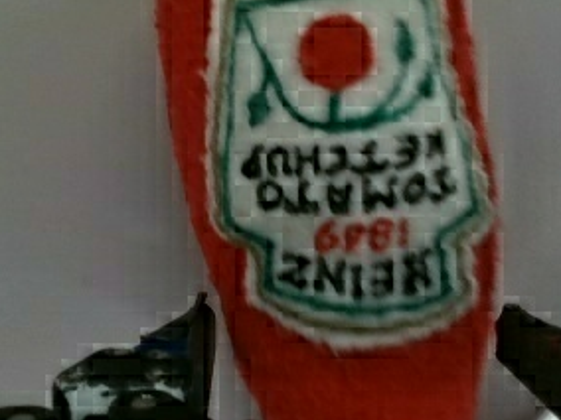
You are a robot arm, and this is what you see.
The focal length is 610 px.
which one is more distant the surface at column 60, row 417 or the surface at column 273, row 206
The surface at column 273, row 206.
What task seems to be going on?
The gripper seems to be reaching for a red fabric item on a pale surface.
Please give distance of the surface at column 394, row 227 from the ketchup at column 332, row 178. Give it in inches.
0.7 inches.
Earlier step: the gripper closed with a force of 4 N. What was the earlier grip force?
4 N
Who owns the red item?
Can't tell from the photo.
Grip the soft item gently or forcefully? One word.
Gently
